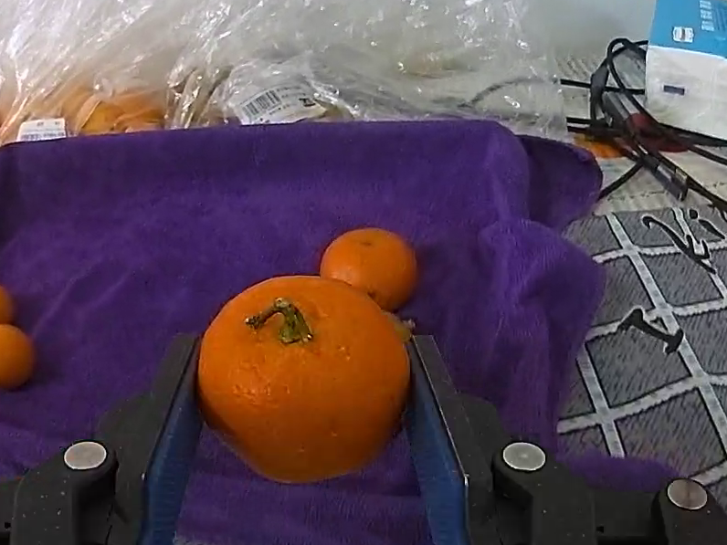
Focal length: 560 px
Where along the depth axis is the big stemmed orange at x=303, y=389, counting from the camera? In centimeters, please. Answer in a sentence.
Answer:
The estimated depth of the big stemmed orange at x=303, y=389 from the camera is 9.0 cm.
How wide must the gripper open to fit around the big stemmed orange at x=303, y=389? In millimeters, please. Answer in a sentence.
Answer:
The real width of the big stemmed orange at x=303, y=389 is roughly 38 mm.
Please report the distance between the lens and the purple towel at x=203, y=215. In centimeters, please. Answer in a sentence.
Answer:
In camera coordinates, the purple towel at x=203, y=215 has a depth of 31.4 cm.
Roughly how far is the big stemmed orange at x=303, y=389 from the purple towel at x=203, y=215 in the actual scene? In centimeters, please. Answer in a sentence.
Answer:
The distance of the big stemmed orange at x=303, y=389 from the purple towel at x=203, y=215 is about 23.2 cm.
